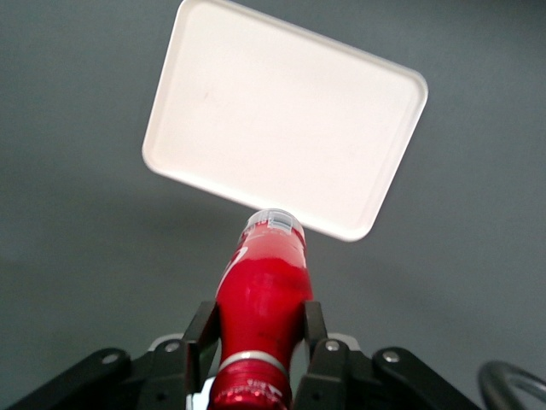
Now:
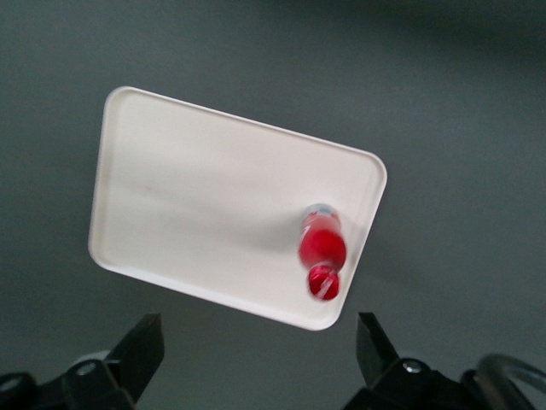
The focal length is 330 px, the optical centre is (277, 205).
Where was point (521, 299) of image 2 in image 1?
[532, 219]
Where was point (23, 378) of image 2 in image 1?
on the gripper
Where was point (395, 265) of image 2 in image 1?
[426, 181]
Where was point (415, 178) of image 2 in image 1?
[451, 99]
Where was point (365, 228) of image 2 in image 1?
[403, 144]
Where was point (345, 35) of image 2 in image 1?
out of view
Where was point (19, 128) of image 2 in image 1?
[88, 27]
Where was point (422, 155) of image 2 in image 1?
[459, 79]
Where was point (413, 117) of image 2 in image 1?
[454, 43]
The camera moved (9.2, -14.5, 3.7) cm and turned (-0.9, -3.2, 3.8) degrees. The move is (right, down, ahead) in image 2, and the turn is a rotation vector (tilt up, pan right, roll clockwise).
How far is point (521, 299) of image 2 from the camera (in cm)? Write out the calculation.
In image 1: (532, 219)
Lens distortion: small
Corrected for the turn = (532, 219) rotated by (0.9, 3.2, -3.8) degrees = (563, 196)
Disparity in y = 196 − 299 = -103 px
Pixels from centre = 196 − 205 = -9 px
Depth = (focal length × move down − pixels from centre × move ahead) ÷ disparity = (330 × (-14.5) − (-9) × 3.7) ÷ (-103) = (-4785 − (-33.3)) ÷ (-103) = -4751.7 ÷ (-103) = 46.1 cm
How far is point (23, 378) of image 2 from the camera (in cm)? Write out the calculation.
In image 1: it moves with the camera, so can't triangulate
Estimated depth ≈ 10.0 cm
